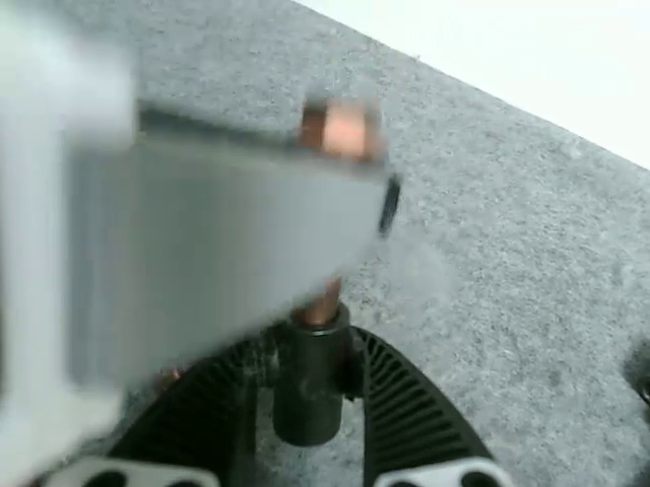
Query: What's the distance to the black sleeve at (307, 401) from the camera position? Measure in centimetres. Roughly is fine. Return JSON.
Result: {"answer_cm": 11}
Query: Which one is farther, camera-wise: the surface at (530, 245) or the surface at (333, 396)? Return JSON.
Result: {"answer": "surface at (530, 245)"}
Query: Camera-to-surface at (596, 199) range? Measure in centimetres. Roughly is fine. Return JSON.
Result: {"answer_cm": 33}
Query: What distance is the surface at (587, 250) from the camera at? Measure in centimetres. Roughly is fine. Return JSON.
Result: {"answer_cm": 28}
Query: From this vantage point, how far off is the surface at (362, 190)? Measure in centimetres. Roughly is fine. Return JSON.
Result: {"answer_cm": 8}
Query: How far does the camera sit from the surface at (492, 137)? Measure in centimetres. Roughly is fine. Return JSON.
Result: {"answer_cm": 35}
Query: What's the depth of the surface at (614, 405) in this frame? Measure in centimetres. Roughly is fine. Return JSON.
Result: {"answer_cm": 21}
Query: Tell me how far it is between the black sleeve at (307, 401) and the surface at (614, 405). Measure in centimetres. Roughly is fine. Return JSON.
Result: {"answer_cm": 17}
